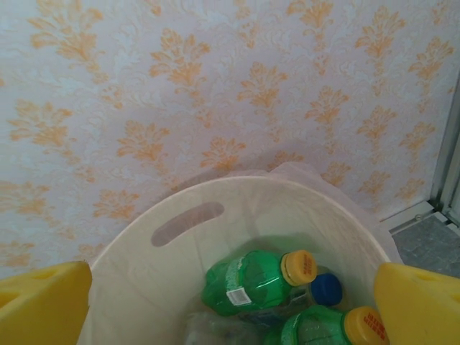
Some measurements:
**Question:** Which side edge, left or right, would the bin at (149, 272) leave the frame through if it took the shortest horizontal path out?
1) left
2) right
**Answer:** 1

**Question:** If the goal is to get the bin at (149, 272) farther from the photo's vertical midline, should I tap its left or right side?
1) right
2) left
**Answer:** 1

